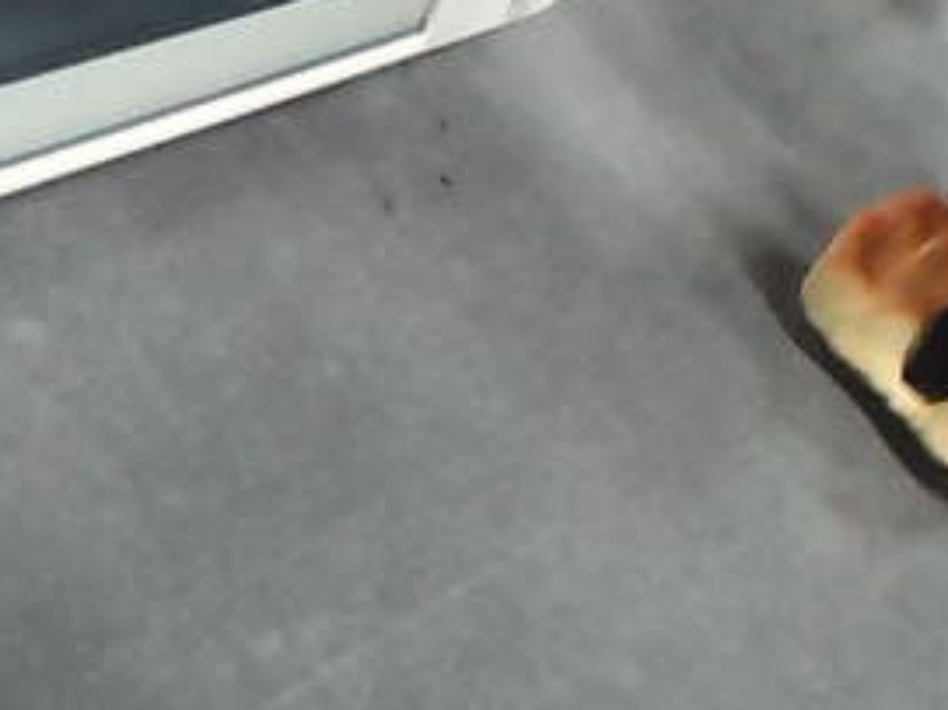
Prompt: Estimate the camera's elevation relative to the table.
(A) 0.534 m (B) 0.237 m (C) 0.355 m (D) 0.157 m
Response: C

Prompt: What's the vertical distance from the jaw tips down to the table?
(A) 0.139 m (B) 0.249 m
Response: B

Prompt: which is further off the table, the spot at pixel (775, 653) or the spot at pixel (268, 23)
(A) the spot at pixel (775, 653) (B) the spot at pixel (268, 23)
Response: B

